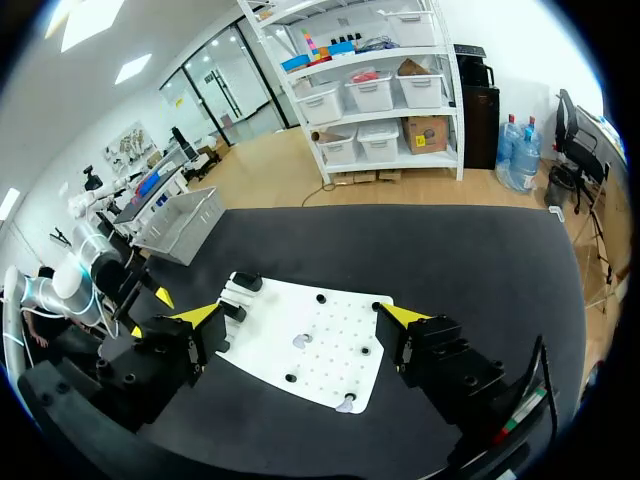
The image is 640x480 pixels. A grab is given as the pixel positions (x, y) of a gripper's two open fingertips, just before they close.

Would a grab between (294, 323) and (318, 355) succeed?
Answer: Yes

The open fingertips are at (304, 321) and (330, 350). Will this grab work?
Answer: No

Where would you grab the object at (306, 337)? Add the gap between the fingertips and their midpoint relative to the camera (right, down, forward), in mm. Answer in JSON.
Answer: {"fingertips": [[285, 348], [322, 331]], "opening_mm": 57, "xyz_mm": [-5, 143, 256]}

